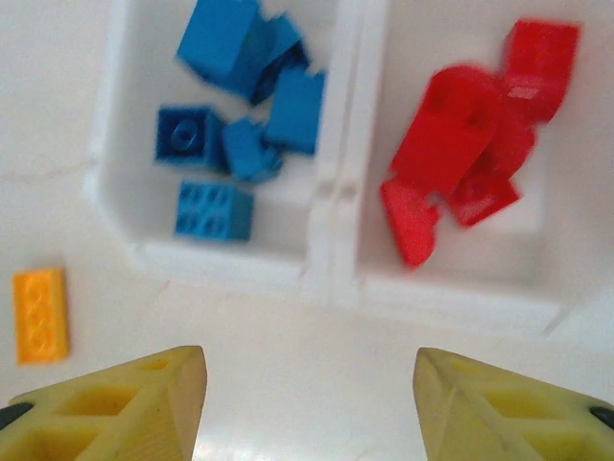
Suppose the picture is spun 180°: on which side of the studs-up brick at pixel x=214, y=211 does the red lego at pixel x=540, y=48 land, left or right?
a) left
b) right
a)
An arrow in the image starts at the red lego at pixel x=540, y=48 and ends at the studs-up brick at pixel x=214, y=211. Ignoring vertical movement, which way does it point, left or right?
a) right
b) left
b)
